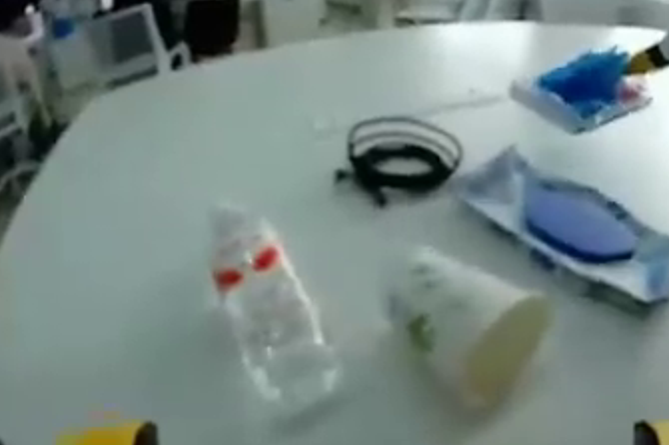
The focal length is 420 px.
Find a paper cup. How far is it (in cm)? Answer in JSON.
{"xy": [470, 326], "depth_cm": 19.9}
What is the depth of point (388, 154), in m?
0.444
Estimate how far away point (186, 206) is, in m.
0.391
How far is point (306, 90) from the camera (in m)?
0.644
